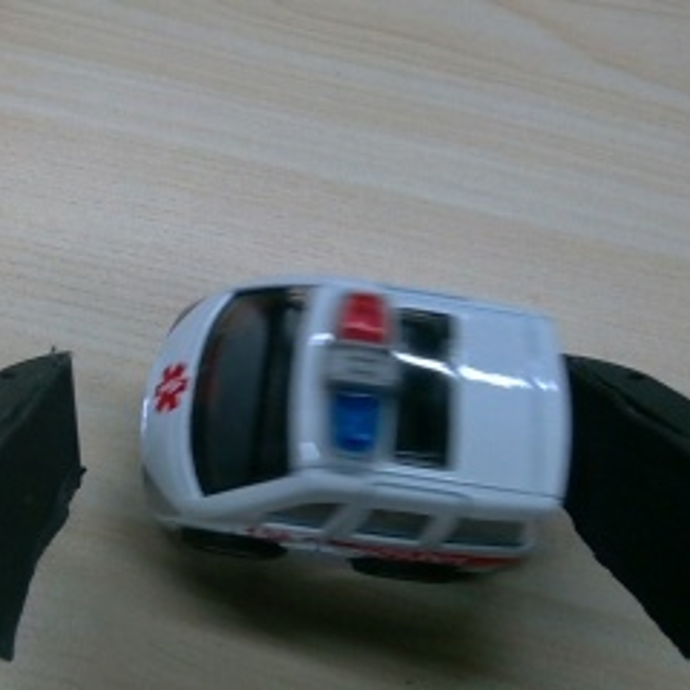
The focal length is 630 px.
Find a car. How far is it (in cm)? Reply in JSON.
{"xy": [355, 403], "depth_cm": 7.6}
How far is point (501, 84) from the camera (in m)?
0.15
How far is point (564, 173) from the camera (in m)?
0.14
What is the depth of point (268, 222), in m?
0.14
